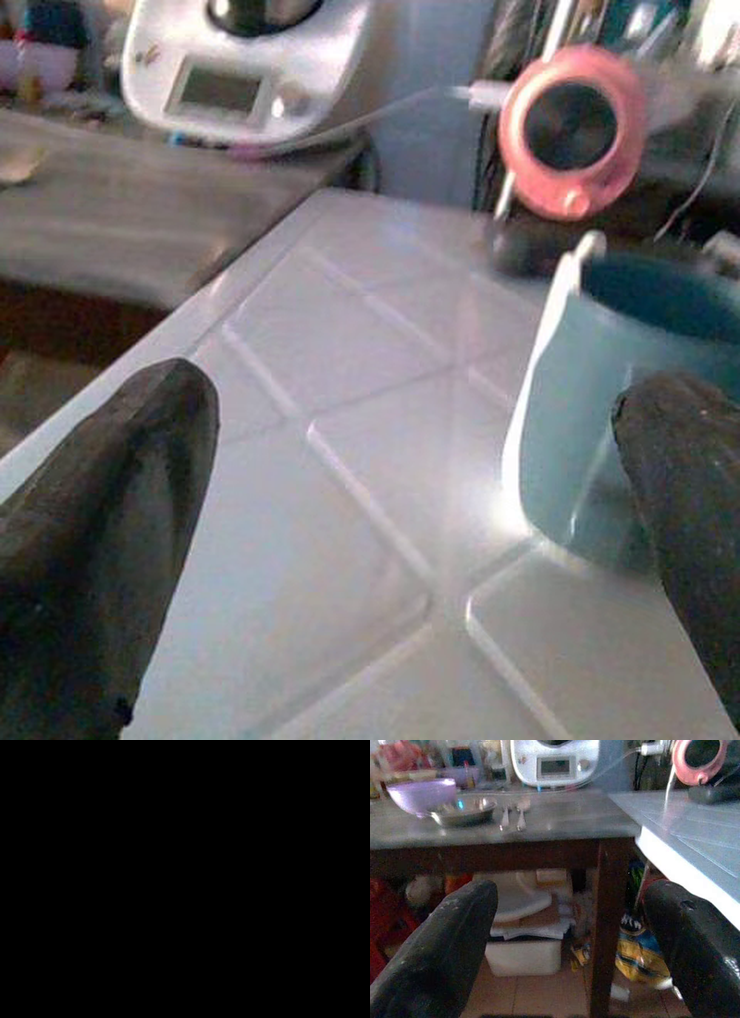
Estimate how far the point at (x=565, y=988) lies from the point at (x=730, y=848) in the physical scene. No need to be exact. 0.79 m
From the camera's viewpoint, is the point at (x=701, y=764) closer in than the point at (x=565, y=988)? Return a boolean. True
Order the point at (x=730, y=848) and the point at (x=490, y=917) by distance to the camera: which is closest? The point at (x=490, y=917)
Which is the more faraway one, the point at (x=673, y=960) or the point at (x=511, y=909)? The point at (x=511, y=909)
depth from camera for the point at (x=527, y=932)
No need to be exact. 0.84 m
